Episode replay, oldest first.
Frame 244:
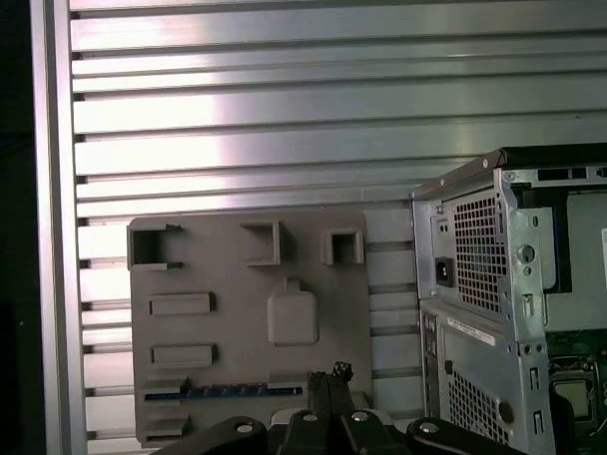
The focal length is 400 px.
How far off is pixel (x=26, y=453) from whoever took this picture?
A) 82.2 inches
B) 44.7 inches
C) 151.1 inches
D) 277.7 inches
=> B)
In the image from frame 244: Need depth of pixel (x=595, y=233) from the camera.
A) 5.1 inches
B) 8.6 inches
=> B)
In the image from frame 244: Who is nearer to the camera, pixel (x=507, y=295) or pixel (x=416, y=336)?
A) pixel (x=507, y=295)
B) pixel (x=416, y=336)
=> A)
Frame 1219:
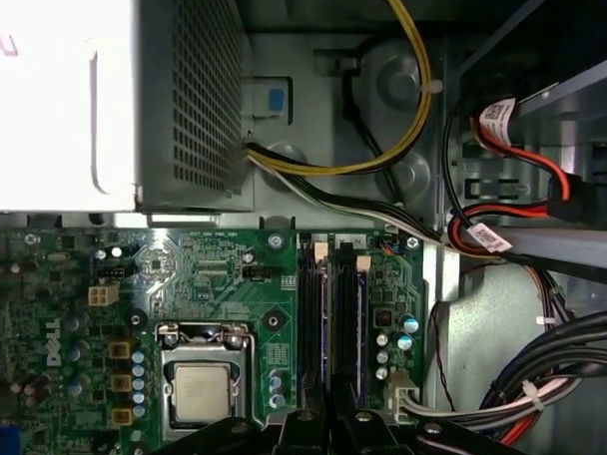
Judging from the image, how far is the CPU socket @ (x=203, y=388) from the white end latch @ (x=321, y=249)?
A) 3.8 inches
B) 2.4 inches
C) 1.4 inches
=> A)
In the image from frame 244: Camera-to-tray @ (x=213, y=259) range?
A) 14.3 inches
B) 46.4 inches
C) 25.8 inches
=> A)
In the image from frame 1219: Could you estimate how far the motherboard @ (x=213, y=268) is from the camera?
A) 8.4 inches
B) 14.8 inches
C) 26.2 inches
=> A)
